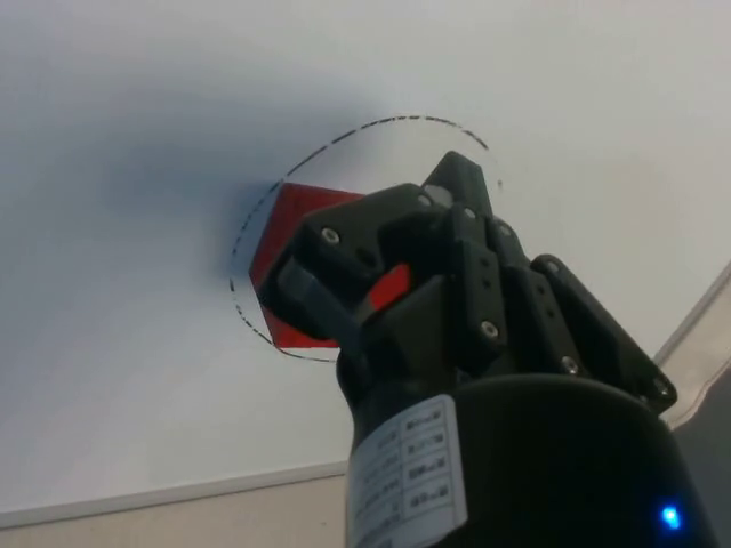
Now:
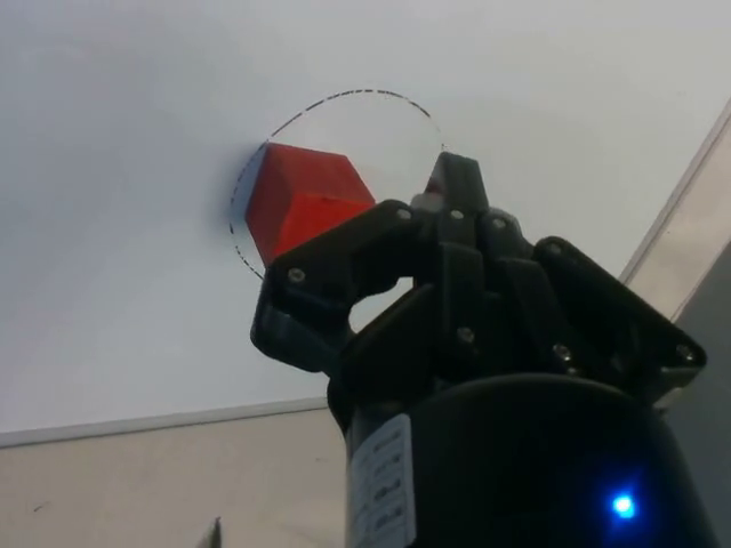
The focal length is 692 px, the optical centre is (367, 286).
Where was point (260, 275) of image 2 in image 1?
[267, 336]
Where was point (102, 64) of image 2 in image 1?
[60, 84]
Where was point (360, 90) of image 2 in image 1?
[403, 117]
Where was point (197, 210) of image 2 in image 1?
[188, 264]
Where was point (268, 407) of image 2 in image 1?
[271, 475]
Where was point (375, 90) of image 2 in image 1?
[422, 117]
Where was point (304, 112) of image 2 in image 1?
[330, 145]
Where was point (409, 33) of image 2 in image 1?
[471, 46]
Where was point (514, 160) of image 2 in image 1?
[582, 198]
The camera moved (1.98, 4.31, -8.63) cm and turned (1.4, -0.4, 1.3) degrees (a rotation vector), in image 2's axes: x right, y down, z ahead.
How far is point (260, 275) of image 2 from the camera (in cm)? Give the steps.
Match in image 1: (267, 336)
Lens distortion: small
With the camera's turn undone = (267, 336) rotated by (-1.4, 0.4, -1.3) degrees = (273, 355)
Parallax in y = 355 - 275 = 80 px
Pixels from centre = 355 - 286 = 69 px
Depth = (focal length · move down - pixels from centre · move ahead) / parallax = (692 · 4.31 - 69 · (-8.63)) / 80 = (2982.52 - (-595.47)) / 80 = 3577.99 / 80 = 44.7 cm
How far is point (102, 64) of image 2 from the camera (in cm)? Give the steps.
Match in image 1: (60, 84)
Lens distortion: small
With the camera's turn undone = (60, 84) rotated by (-1.4, 0.4, -1.3) degrees = (64, 110)
Parallax in y = 110 - 64 = 46 px
Pixels from centre = 110 - 286 = -176 px
Depth = (focal length · move down - pixels from centre · move ahead) / parallax = (692 · 4.31 - (-176) · (-8.63)) / 46 = (2982.52 - 1518.88) / 46 = 1463.64 / 46 = 31.8 cm
